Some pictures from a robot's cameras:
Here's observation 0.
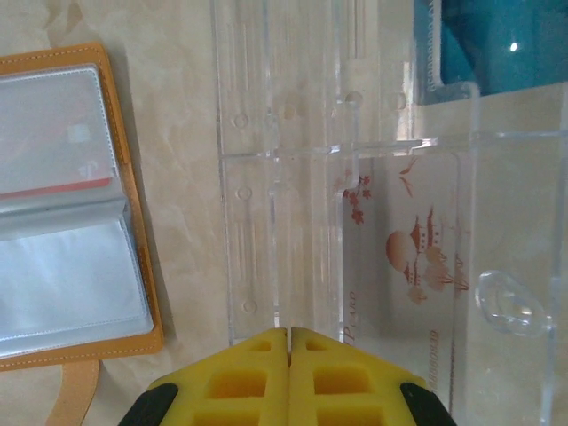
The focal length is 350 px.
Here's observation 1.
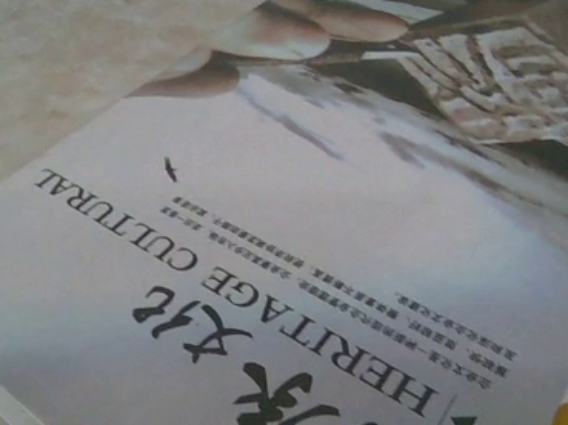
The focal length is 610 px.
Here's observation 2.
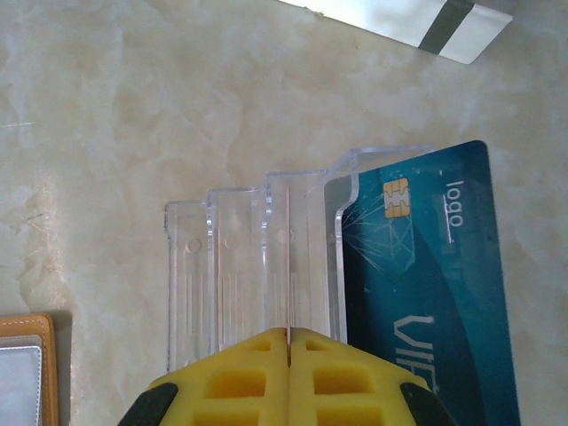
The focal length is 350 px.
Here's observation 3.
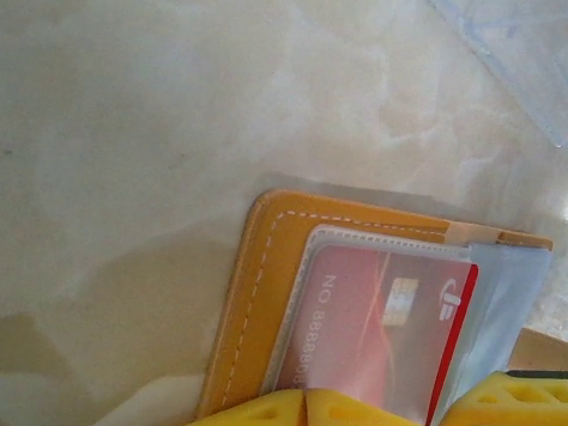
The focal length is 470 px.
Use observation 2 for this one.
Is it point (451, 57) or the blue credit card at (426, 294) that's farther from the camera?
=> point (451, 57)
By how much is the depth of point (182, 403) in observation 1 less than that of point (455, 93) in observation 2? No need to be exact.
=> 7 cm
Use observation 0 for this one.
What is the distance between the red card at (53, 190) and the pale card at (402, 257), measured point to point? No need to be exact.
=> approx. 17 cm
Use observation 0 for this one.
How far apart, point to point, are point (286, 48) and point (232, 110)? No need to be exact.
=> approx. 4 cm
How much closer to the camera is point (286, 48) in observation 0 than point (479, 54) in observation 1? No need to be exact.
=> 7 cm
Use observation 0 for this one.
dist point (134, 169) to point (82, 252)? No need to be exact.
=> approx. 5 cm
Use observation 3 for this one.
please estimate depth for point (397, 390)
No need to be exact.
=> approx. 11 cm
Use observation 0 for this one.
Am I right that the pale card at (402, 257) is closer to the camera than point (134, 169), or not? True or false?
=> true
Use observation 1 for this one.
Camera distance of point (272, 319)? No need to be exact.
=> approx. 15 cm
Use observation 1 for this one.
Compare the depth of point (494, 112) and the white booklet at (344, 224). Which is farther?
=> point (494, 112)
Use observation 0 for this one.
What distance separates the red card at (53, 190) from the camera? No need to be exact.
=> approx. 17 cm
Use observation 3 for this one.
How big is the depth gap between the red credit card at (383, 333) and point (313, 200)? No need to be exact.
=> approx. 2 cm
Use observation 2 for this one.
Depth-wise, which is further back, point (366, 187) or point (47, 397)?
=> point (47, 397)
